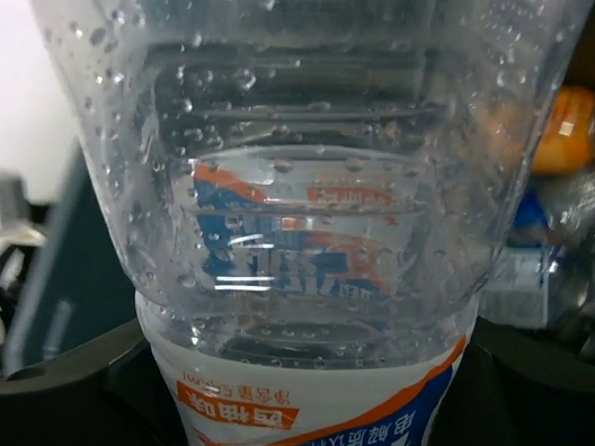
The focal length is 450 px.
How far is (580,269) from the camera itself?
288mm

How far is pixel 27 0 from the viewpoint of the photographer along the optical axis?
1.978ft

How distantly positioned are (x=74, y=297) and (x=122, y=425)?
0.520 ft

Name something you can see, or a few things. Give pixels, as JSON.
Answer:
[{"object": "droplet-speckled clear bottle", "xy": [320, 171]}]

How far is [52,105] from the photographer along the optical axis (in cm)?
70.2

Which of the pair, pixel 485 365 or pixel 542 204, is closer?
pixel 485 365

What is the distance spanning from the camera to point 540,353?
82mm

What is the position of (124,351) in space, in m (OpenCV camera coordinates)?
(-0.034, 0.025, 0.088)

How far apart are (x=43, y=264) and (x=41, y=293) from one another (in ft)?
0.047

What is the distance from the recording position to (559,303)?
28.2 centimetres

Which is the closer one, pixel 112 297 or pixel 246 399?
pixel 246 399

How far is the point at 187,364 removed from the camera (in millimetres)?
81

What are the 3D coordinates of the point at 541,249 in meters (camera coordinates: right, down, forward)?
(0.163, 0.018, 0.288)

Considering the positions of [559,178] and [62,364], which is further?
[559,178]

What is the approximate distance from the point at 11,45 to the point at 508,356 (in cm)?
74.0

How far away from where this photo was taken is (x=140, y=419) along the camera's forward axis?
92 mm

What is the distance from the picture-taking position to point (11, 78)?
63.9 centimetres

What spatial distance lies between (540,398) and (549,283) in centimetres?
25.4
